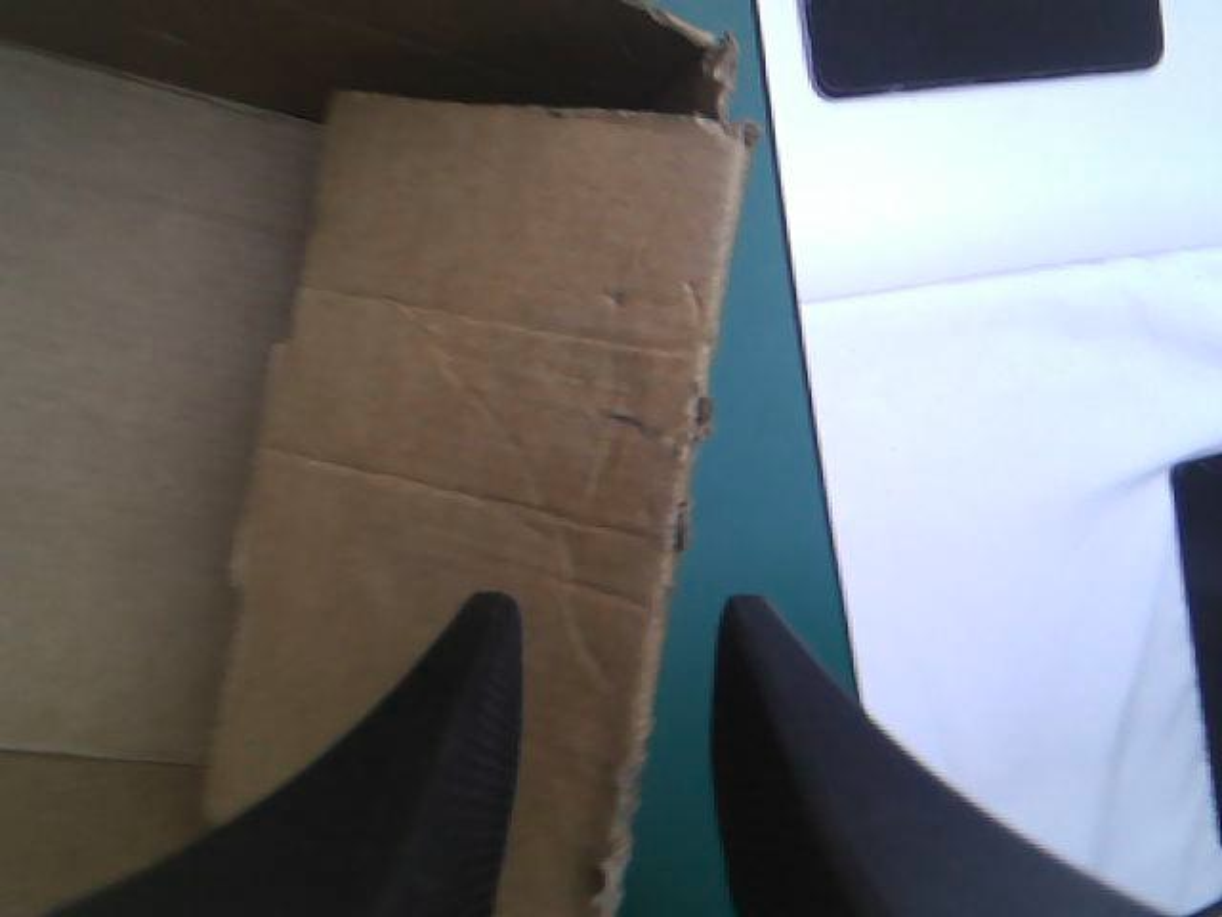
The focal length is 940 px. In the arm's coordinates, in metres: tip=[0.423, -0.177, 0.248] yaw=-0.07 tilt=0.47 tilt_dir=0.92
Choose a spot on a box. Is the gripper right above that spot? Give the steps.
Box: pixel (468, 272)
Where the gripper would land: (516, 575)
Error right in the picture: about -0.010 m
Error up in the picture: about 0.065 m
Picture right, in the arm's axes = (cos(yaw), sin(yaw)) = (cos(-0.07), sin(-0.07)) = (0.998, -0.070)
Picture up, in the arm's axes = (-sin(yaw), cos(yaw)) = (0.070, 0.998)
Move = error right * picture right + error up * picture up = -0.010 * (0.998, -0.070) + 0.065 * (0.070, 0.998) = (-0.005, 0.066) m
New position = tip + move = (0.423, -0.177) + (-0.005, 0.066) = (0.418, -0.111) m
Length of the move = sqrt((-0.005)^2 + 0.066^2) = 0.066 m
Lined up (within 0.02 m)? 0.066 >= 0.02, so no
